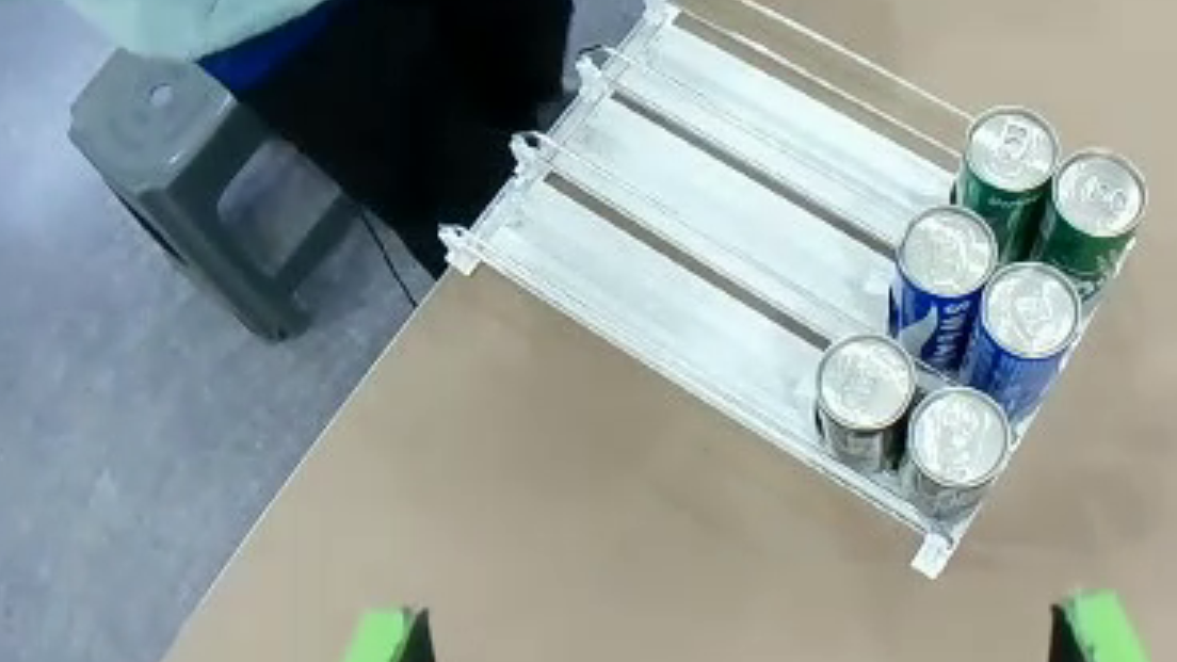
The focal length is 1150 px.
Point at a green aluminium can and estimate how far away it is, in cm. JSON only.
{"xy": [1009, 158], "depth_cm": 60.1}
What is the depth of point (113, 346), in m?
1.749
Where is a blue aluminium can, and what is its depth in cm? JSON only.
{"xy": [951, 247], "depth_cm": 58.4}
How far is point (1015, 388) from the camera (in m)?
0.609
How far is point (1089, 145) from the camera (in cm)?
75.7
